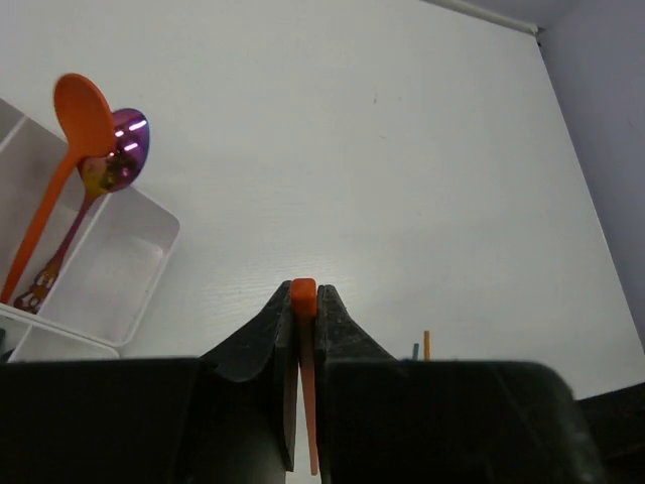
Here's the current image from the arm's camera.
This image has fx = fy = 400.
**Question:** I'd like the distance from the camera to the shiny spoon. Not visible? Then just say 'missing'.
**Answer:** 22.4 centimeters

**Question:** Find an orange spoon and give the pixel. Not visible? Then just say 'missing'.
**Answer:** <80, 112>

